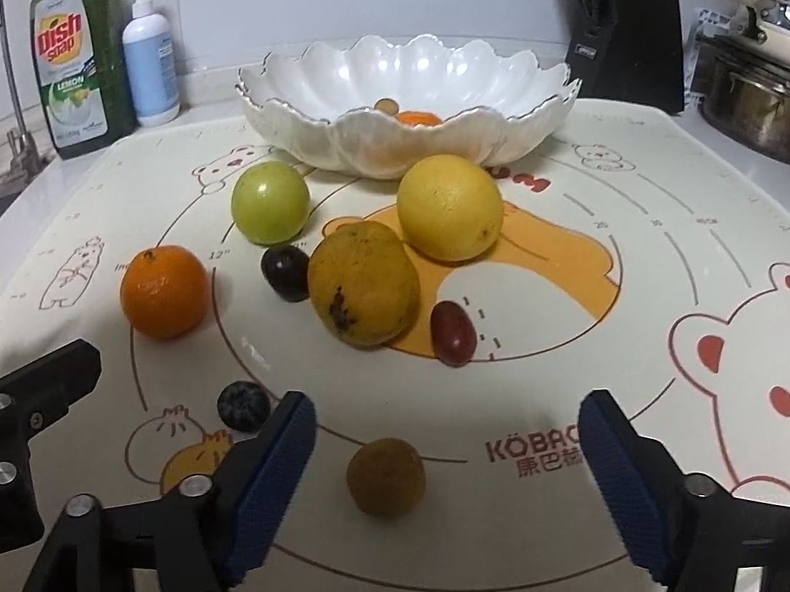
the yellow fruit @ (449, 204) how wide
55 millimeters
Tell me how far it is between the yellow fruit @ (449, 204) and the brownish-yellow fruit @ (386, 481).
133 millimeters
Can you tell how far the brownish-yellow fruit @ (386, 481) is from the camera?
124 millimeters
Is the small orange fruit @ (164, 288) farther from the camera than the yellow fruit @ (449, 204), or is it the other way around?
The yellow fruit
